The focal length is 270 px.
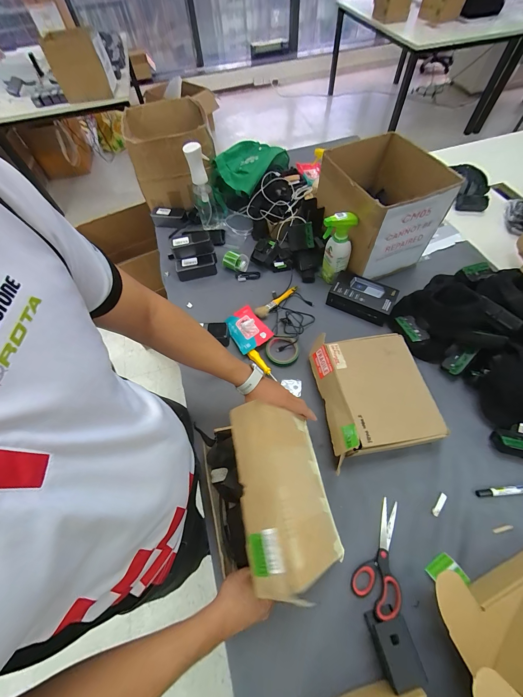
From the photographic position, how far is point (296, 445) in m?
0.499

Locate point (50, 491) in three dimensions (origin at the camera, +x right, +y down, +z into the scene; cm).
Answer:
(-15.5, 10.6, 19.7)

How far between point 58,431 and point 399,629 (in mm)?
597

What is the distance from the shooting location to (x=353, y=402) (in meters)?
0.591

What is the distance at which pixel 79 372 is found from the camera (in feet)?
0.743

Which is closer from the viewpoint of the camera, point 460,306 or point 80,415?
point 80,415

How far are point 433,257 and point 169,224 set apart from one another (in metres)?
0.961

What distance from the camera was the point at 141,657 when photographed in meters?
0.324

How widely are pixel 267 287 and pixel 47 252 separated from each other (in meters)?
0.688

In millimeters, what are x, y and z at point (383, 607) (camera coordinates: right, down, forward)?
(219, 465, 481)

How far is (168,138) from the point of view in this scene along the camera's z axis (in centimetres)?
85.9

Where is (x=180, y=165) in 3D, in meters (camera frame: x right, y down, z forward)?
(-0.279, -0.630, 0.924)

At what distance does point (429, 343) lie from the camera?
2.179ft

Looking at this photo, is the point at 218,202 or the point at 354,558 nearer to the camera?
the point at 354,558

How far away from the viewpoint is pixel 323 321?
80.1cm

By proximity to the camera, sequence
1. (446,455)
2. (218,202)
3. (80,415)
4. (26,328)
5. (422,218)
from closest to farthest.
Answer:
1. (26,328)
2. (80,415)
3. (446,455)
4. (422,218)
5. (218,202)

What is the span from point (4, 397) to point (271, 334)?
60.4cm

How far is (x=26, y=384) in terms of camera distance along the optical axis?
187 mm

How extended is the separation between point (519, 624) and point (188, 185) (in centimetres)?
134.0

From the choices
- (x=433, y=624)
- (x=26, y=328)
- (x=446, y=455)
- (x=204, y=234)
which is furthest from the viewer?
(x=204, y=234)

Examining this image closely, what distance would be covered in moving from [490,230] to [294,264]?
78.2 centimetres

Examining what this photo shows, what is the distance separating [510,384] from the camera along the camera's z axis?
616 mm

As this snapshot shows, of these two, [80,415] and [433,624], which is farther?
[433,624]
